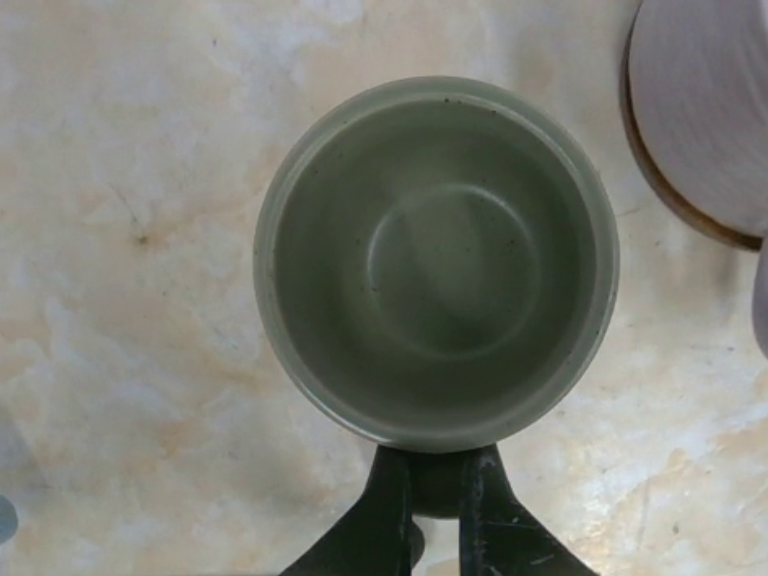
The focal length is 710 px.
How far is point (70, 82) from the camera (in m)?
0.244
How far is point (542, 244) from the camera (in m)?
0.141
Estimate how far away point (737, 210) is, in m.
0.193
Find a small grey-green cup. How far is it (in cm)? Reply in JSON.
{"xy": [440, 246], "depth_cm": 14.6}
